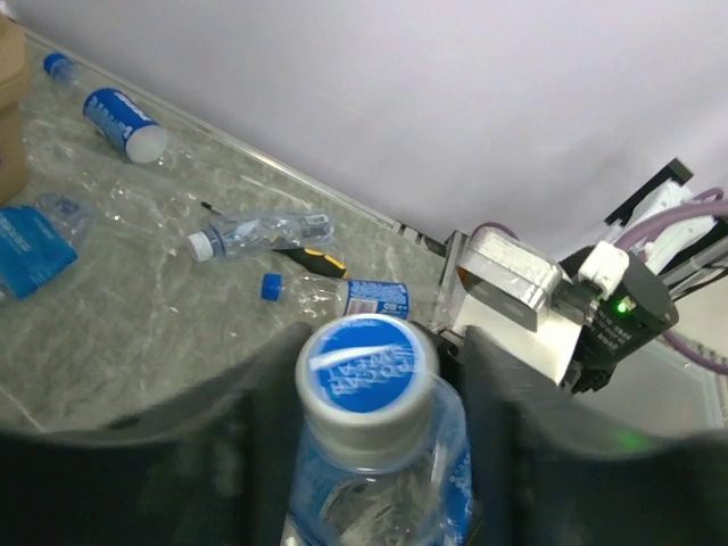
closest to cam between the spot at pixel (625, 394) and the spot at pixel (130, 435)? The spot at pixel (130, 435)
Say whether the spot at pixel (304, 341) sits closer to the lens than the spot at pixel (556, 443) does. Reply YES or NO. NO
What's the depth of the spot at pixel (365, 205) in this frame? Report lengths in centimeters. Approximately 77.7 centimeters
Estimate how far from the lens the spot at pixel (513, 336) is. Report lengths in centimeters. Approximately 23.3 centimeters
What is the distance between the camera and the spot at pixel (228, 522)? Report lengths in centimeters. Approximately 7.6 centimeters
